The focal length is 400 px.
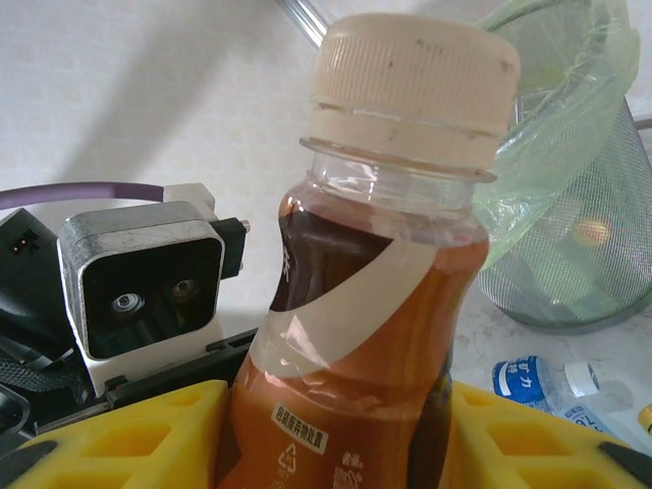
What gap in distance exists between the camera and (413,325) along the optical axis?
0.197 ft

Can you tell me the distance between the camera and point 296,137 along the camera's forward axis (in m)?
0.798

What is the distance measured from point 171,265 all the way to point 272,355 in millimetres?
71

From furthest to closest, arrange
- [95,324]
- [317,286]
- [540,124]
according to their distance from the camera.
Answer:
1. [540,124]
2. [95,324]
3. [317,286]

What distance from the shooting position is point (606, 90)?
289mm

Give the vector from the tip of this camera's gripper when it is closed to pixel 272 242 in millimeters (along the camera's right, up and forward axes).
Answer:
(-104, 45, 691)

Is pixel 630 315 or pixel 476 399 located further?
pixel 630 315

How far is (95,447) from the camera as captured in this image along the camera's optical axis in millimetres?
64

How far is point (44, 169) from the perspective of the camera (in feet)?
1.917

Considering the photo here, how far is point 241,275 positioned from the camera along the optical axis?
2.479 ft

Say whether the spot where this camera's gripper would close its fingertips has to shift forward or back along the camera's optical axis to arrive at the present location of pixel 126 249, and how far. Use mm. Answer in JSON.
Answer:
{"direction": "forward", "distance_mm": 20}

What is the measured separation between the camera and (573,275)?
392 mm

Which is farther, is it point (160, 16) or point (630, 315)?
point (160, 16)

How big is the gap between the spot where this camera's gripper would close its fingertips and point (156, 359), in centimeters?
7.7

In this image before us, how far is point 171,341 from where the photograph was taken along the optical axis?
142 millimetres

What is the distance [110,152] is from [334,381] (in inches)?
26.85

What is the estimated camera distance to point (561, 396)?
0.381m

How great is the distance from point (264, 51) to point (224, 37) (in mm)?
77

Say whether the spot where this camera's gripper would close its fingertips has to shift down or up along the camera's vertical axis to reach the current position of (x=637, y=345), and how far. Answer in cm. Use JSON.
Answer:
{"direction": "down", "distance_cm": 6.4}

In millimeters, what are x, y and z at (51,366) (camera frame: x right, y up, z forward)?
(-127, -55, 184)

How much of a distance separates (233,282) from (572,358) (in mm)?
543

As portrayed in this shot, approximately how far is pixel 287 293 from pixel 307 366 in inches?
0.47

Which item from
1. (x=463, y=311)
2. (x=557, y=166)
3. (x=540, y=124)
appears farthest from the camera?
(x=463, y=311)

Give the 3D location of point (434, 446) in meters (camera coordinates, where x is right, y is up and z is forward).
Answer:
(0.019, -0.035, 0.070)

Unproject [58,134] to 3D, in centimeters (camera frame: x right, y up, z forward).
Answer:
(-39.8, 16.8, 59.1)

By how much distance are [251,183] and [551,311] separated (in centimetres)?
53.6

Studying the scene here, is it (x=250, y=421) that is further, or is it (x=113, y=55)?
(x=113, y=55)
